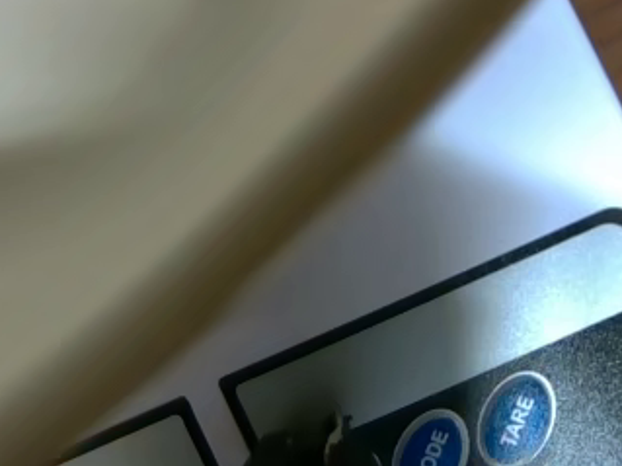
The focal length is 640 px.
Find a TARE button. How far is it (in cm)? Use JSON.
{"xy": [519, 406], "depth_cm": 9.6}
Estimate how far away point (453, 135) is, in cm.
9.6
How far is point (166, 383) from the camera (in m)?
0.097
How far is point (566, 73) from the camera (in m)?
0.096
